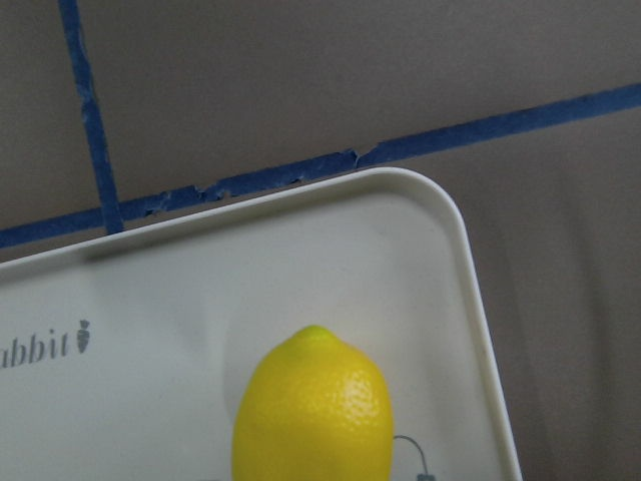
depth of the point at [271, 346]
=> 0.224 meters
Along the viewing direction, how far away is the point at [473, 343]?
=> 0.209 meters
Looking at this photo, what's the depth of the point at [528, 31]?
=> 0.204 meters
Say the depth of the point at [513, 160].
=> 0.207 meters
